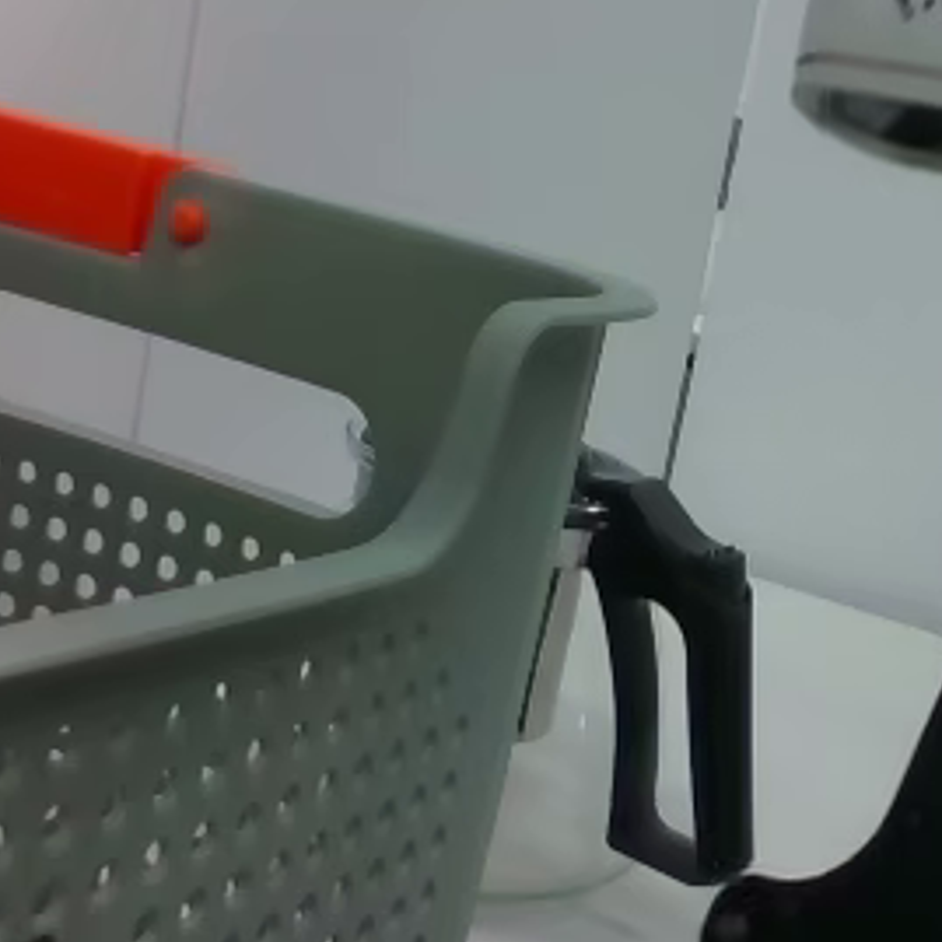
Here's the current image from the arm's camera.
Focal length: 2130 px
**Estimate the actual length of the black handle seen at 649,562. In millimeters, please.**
108 mm

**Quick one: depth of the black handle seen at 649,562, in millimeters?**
561 mm

